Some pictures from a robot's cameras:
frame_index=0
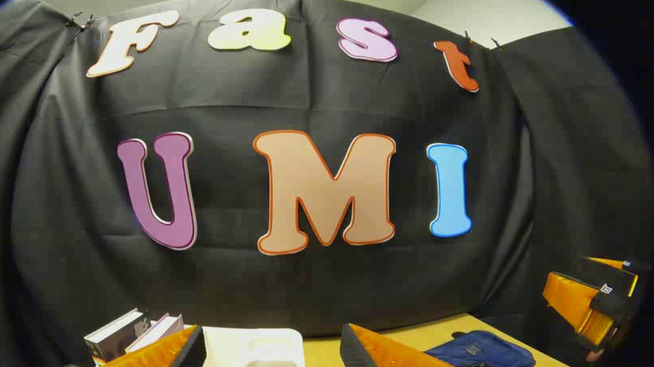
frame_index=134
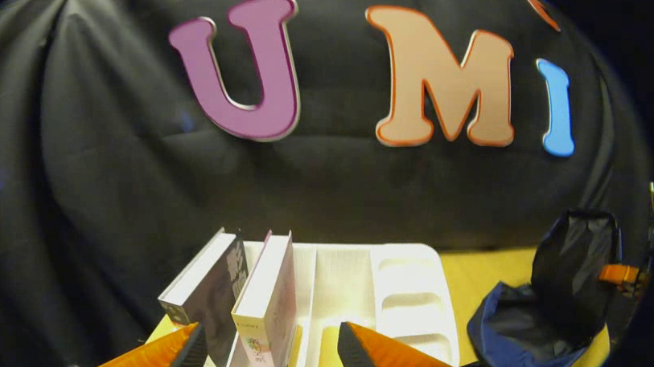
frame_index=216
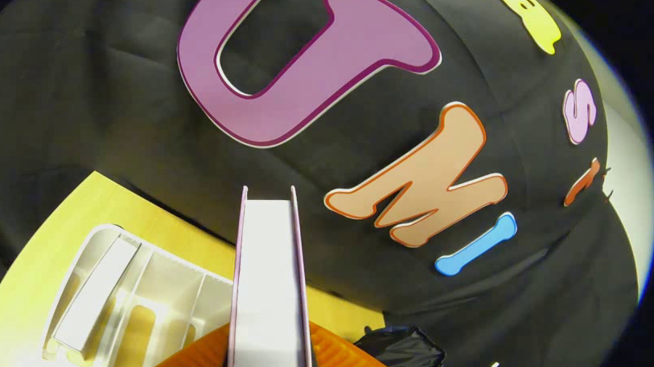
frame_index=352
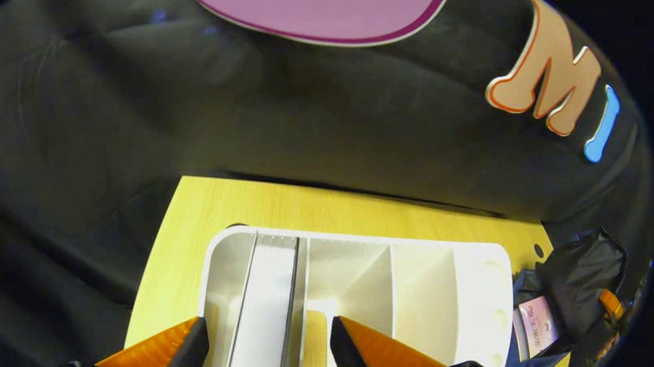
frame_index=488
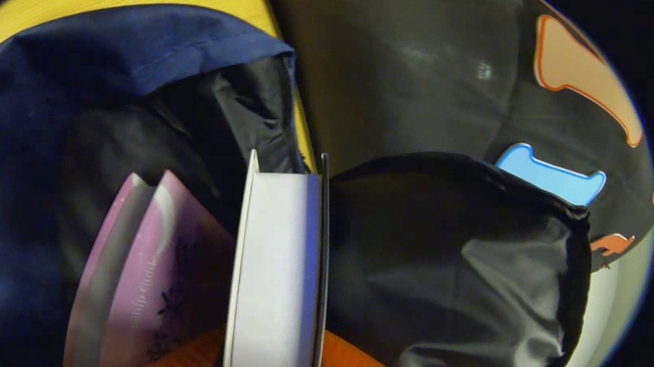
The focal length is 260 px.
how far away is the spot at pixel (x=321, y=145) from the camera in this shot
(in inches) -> It's about 18 inches away.
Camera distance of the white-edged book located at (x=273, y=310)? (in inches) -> It's roughly 4 inches from the lens.
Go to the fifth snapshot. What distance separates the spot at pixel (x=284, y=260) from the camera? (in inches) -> It's about 4 inches away.
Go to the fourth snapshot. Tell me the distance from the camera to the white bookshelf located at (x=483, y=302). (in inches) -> Depth: 9 inches.
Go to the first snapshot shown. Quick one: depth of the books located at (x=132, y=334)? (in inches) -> Maybe 10 inches.
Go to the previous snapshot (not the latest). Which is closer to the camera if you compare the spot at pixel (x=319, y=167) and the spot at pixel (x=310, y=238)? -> The closer one is the spot at pixel (x=310, y=238).
